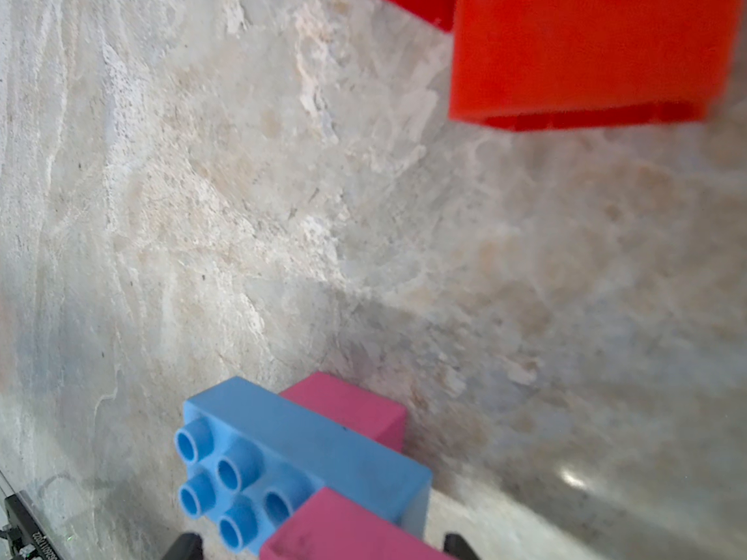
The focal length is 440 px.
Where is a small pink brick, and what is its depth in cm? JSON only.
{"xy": [370, 414], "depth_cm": 11.7}
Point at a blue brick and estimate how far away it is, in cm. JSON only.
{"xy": [262, 452], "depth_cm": 10.2}
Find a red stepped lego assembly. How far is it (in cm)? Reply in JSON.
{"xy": [592, 10], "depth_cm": 5.2}
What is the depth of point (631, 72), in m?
0.05
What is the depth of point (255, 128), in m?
0.14
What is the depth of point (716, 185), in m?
0.07
